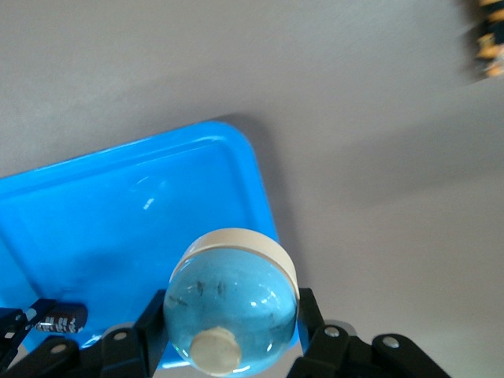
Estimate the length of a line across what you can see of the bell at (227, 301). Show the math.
True size ≈ 5.8 cm
Opposite edges: (167, 288), (297, 317)
Size in pixels = √((297 - 167)² + (317 - 288)²) = 133 px
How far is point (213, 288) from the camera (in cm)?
12.2
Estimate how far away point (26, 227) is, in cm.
33.3
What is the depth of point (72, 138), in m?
0.294
